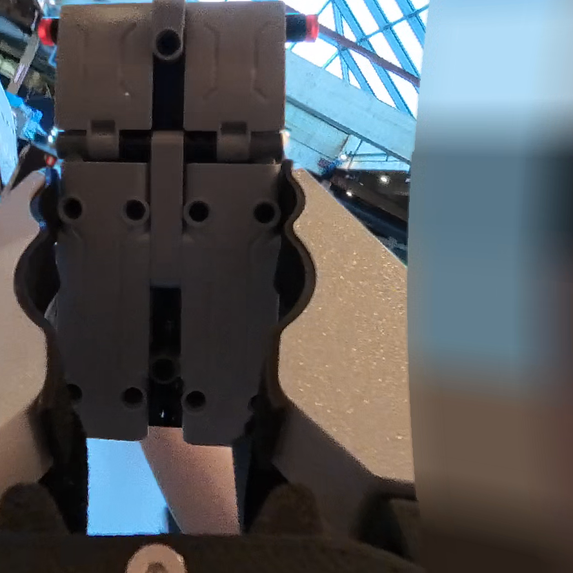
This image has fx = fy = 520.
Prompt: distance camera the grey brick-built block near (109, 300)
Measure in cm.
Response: Depth: 12.8 cm.

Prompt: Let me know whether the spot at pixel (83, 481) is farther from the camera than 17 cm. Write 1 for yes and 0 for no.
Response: 0

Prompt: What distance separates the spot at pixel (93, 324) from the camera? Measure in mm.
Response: Estimated at 129 mm.

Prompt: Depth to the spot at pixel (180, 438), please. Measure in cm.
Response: 49.4 cm, roughly.

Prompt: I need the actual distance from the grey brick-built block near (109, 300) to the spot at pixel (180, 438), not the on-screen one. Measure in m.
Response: That's roughly 0.394 m.

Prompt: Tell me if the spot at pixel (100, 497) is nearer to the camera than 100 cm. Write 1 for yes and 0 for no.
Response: 1

